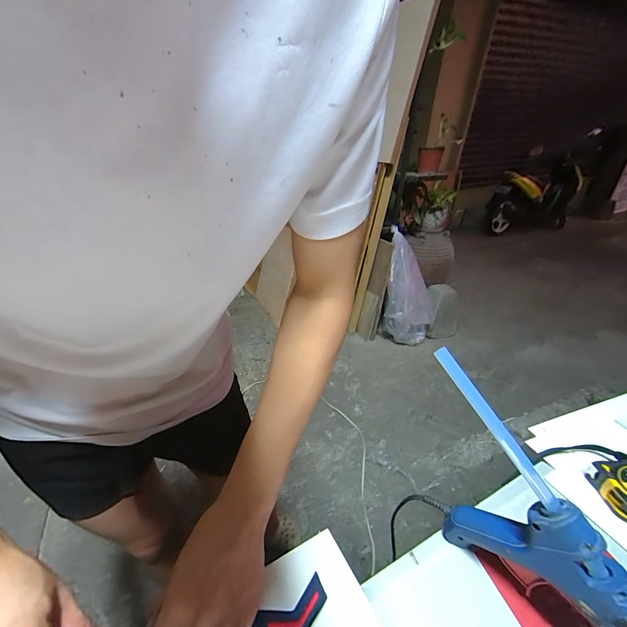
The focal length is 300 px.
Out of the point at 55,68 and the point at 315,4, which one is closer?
the point at 55,68

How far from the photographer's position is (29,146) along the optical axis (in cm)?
13.4

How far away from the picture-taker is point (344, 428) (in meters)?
1.308

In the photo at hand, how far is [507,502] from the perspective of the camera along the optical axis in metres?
0.376

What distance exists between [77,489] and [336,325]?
1.296 feet

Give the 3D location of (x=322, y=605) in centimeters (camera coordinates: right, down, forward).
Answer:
(0.8, 27.1, 26.3)

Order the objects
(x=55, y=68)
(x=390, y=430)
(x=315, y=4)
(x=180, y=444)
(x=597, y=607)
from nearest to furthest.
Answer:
(x=55, y=68)
(x=315, y=4)
(x=597, y=607)
(x=180, y=444)
(x=390, y=430)

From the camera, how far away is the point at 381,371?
167.7cm

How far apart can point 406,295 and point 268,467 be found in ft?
4.901

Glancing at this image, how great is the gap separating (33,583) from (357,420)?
126.6 cm

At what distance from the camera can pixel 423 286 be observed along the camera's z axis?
1732 millimetres

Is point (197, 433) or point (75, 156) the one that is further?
point (197, 433)

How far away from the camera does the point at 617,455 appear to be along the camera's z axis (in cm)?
40.3

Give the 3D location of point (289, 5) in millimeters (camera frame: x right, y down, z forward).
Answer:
(-14, -165, 171)

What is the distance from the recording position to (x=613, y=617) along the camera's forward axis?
0.706 ft

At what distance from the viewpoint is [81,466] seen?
36.5 cm

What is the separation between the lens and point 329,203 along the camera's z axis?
25.7 centimetres

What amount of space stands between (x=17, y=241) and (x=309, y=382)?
0.248 metres

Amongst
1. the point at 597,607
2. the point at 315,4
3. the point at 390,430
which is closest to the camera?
the point at 315,4

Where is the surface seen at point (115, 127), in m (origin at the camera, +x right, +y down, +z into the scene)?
(-0.097, -0.090, 0.146)

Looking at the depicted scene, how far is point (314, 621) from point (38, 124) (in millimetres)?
398

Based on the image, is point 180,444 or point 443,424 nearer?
point 180,444

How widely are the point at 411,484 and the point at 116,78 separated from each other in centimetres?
128.2
